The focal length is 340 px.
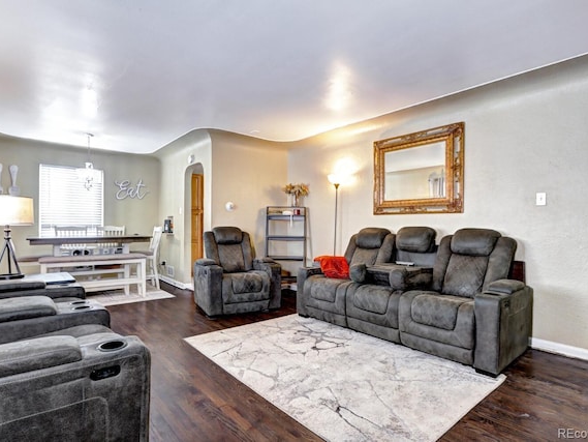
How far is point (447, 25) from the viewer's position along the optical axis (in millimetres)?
2288

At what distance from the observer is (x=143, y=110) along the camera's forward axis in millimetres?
4083

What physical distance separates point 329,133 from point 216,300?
279cm

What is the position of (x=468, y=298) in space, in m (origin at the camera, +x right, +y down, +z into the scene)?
(1.60, 0.71, 3.15)

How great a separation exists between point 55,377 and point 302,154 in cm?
512

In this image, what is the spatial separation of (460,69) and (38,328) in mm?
3606

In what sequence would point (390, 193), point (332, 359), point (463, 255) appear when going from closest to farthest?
1. point (332, 359)
2. point (463, 255)
3. point (390, 193)

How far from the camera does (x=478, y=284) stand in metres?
3.25

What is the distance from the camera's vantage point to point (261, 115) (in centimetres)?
423

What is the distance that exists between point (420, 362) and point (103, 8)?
134 inches

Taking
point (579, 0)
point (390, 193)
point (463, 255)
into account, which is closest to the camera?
point (579, 0)

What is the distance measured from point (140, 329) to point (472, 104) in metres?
4.32

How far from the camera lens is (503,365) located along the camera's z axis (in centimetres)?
267

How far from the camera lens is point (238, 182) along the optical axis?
5600 millimetres

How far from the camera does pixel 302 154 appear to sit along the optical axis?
5.94 m

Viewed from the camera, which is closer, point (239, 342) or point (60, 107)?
point (239, 342)

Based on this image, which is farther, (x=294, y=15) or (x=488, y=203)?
(x=488, y=203)

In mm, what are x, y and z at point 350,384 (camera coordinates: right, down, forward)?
(405, 1164, 2456)

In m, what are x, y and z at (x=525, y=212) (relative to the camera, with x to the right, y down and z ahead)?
(2.27, -0.08, 3.38)

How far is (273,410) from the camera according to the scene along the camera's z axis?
2.13 m

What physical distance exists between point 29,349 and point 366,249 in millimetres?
3629

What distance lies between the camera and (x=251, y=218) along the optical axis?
5765 millimetres

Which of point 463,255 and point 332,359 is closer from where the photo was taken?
point 332,359
